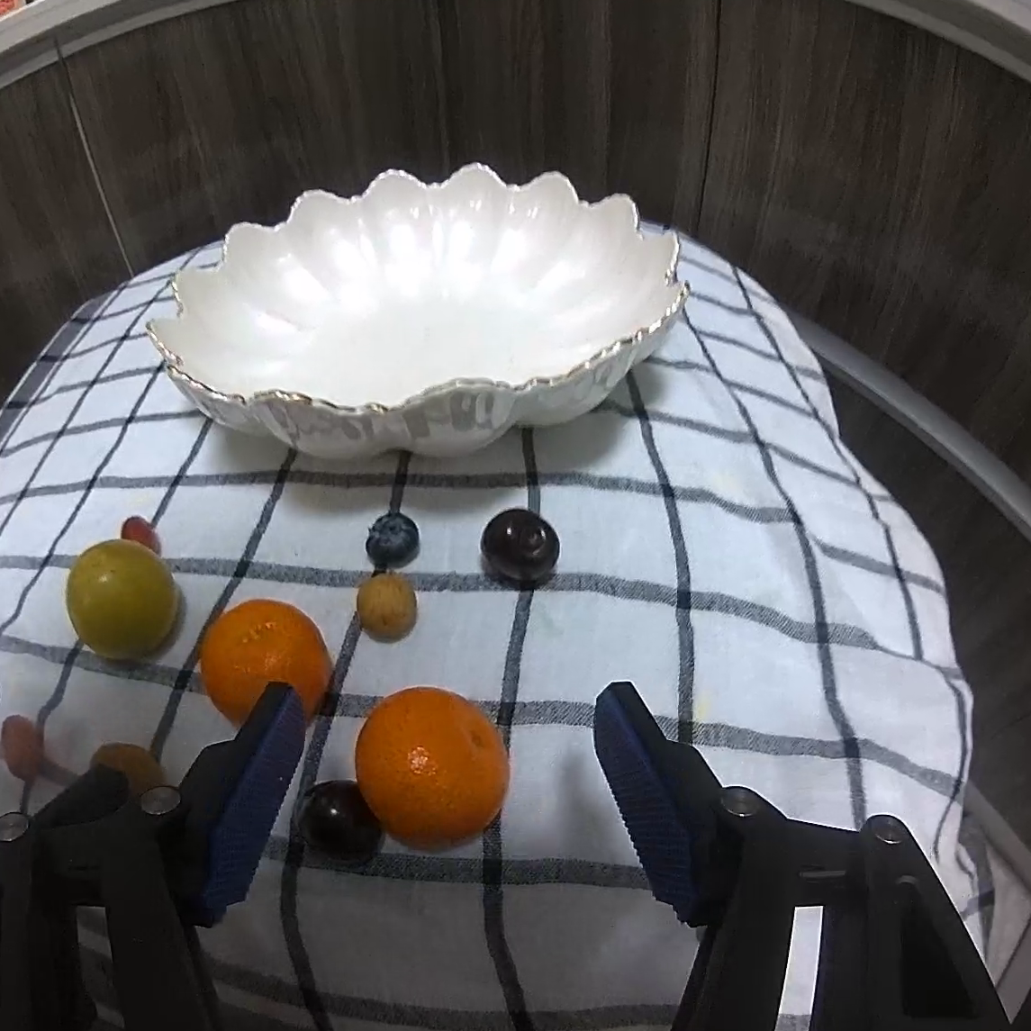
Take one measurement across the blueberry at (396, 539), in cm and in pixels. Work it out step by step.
Physical size ≈ 2.2 cm
Endpoints: (365, 547), (418, 534)
Size in pixels = √((418 − 365)² + (547 − 534)²) = 55 px
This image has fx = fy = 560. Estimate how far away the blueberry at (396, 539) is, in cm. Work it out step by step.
Depth = focal length × physical size ÷ size in pixels = 560 × 2.2 ÷ 55 = 22.4 cm
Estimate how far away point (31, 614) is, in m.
0.217
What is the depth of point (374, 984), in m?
0.125
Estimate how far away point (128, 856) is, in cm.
6.0
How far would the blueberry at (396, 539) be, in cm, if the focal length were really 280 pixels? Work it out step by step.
Depth = focal length × physical size ÷ size in pixels = 280 × 2.2 ÷ 55 = 11.2 cm
